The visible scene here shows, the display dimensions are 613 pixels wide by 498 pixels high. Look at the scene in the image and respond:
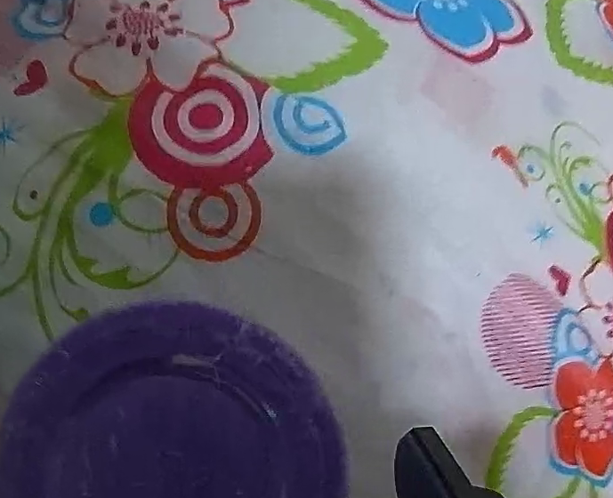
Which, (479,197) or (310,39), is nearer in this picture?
(479,197)

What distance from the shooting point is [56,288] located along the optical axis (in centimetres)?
15.6

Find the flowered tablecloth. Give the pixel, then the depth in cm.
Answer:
(407, 234), 17.4 cm

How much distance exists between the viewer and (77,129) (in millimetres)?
178

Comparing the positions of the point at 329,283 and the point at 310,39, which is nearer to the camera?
the point at 329,283

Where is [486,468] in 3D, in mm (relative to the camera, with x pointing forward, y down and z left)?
(149, 64, -56)

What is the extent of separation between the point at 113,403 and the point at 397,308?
10.8 centimetres

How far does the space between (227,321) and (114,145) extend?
121mm

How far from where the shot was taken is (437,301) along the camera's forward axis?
16.7 centimetres

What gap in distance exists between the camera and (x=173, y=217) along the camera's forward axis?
0.17 metres

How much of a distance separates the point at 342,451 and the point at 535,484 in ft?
0.36

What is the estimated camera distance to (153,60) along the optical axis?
19.3 cm

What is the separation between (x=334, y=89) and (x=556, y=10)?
134 mm

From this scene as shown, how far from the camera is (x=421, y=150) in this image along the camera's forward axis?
0.19 meters

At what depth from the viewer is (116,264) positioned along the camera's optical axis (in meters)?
0.16

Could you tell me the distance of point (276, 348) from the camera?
0.254ft

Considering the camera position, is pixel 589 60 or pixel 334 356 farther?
pixel 589 60

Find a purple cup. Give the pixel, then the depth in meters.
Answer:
(172, 470), 0.070 meters

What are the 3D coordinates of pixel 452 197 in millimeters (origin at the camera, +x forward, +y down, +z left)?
(182, -18, -50)
